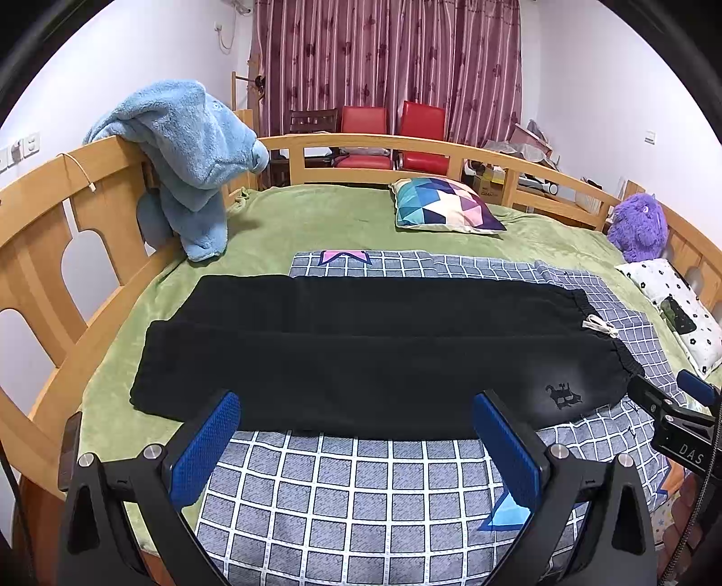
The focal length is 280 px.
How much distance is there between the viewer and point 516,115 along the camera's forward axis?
68.99 inches

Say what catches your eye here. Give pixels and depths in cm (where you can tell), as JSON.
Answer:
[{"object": "blue fleece garment", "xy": [190, 153], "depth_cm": 43.8}, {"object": "grey checked sheet", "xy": [343, 505], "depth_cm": 25.2}, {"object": "purple plush toy", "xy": [639, 228]}, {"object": "white flowered pillow", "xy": [677, 307]}, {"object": "colourful cushion", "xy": [447, 205], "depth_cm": 80.3}, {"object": "white drawstring", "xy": [598, 326]}]

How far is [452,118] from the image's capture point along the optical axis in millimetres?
1868

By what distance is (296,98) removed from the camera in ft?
5.865

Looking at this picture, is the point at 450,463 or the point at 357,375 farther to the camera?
the point at 357,375

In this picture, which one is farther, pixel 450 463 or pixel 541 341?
pixel 541 341

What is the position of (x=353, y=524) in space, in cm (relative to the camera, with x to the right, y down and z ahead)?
(-0.3, 22.7, 23.6)

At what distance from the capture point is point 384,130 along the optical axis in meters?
1.855

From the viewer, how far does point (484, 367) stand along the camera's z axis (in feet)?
1.269

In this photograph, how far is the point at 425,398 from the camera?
35.6 cm

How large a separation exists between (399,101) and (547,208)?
1.532 m

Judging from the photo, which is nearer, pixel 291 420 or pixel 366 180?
pixel 291 420

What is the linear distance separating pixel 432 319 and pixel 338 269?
0.792ft

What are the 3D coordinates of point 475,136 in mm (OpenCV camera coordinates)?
(1073, -1592, 1969)

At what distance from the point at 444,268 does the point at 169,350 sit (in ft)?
1.967

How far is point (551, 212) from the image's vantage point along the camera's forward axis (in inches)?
41.54

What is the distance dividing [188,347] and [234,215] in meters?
0.680

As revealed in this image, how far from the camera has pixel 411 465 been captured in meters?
0.292
